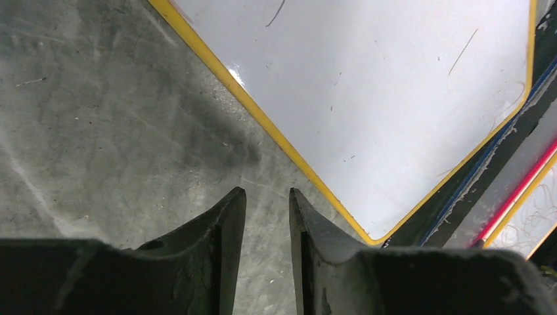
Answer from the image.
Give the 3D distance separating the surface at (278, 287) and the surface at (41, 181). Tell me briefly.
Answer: Best guess: 185mm.
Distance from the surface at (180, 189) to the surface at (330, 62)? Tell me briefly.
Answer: Best guess: 107mm.
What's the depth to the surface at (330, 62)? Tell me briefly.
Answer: Close to 156mm.
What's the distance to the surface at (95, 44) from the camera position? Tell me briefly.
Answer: I'd say 106mm.
